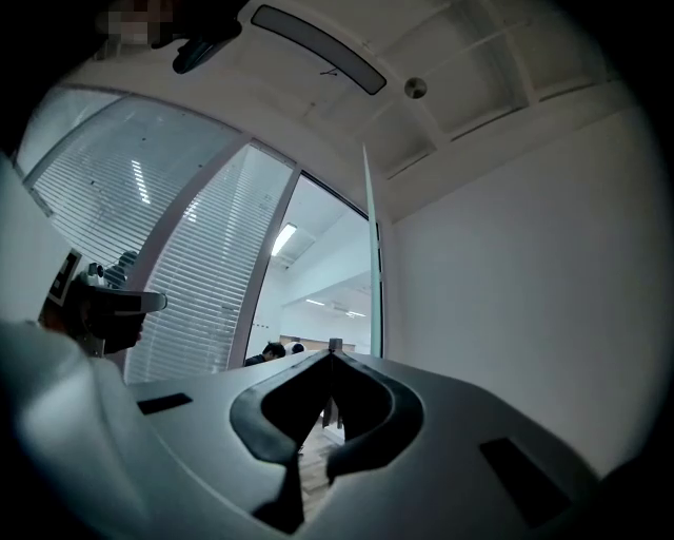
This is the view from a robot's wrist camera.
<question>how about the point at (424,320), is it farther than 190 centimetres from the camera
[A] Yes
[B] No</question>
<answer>B</answer>
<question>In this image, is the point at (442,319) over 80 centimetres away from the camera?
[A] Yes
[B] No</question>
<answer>A</answer>
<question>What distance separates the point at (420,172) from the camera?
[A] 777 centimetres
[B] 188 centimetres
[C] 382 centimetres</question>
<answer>B</answer>
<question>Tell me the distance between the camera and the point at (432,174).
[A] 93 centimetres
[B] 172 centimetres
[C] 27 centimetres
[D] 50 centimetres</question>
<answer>B</answer>
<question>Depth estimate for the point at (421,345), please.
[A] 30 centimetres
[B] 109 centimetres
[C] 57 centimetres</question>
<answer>B</answer>
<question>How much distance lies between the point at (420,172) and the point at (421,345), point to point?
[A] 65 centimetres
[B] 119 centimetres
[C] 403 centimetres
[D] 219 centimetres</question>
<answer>D</answer>
